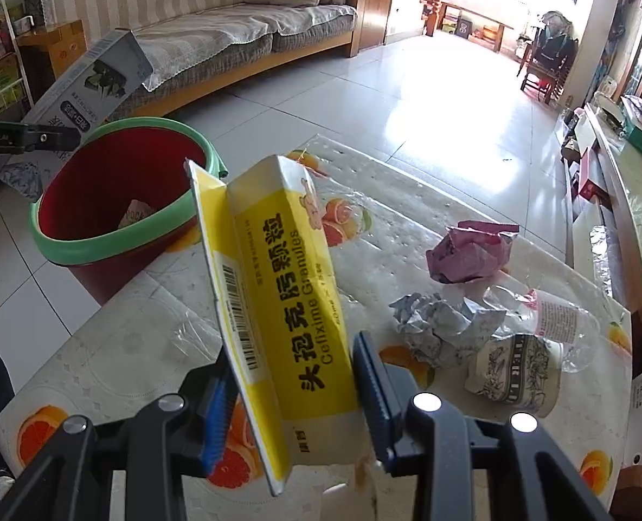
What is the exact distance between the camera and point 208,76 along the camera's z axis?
1.087 meters

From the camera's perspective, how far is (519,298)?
257 millimetres

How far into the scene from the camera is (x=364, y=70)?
6.089ft

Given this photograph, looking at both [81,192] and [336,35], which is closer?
[81,192]

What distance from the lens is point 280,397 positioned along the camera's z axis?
0.099 meters

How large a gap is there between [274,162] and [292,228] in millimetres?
26

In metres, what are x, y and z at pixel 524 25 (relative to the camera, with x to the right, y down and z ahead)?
(2.720, -3.018, 2.920)

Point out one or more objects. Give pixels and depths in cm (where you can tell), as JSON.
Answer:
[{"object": "clear plastic bottle", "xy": [562, 320]}, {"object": "patterned paper cup", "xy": [513, 374], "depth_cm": 21.6}, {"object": "yellow medicine carton", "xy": [286, 295], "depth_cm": 10.3}, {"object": "table", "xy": [150, 350], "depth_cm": 23.7}, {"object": "crumpled pink wrapper", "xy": [470, 252], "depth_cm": 26.3}]

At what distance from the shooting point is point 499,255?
28.8 cm

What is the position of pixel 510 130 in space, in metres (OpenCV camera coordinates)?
(1.139, -0.763, 1.644)

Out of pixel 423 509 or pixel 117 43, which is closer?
pixel 423 509

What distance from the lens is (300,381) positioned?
9.9cm

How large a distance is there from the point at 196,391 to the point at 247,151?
117.8 centimetres

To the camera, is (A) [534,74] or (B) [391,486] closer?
(B) [391,486]

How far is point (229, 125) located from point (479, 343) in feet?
4.284

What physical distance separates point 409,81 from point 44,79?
2053 millimetres

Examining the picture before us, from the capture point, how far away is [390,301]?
0.966 ft

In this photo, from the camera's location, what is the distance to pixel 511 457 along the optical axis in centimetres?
5.7
